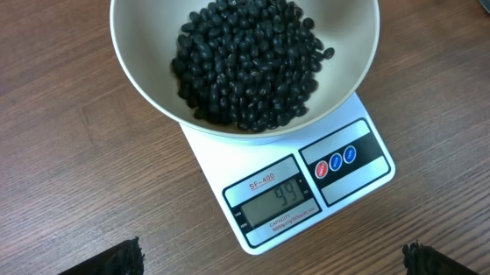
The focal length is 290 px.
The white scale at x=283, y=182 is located 6 in from the end effector's fingertips.
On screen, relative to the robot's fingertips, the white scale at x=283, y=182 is higher.
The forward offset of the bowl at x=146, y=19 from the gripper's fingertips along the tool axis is 6 in.
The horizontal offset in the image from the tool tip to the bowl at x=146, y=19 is 4 in left.
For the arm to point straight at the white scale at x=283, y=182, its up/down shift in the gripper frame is 2 in down.
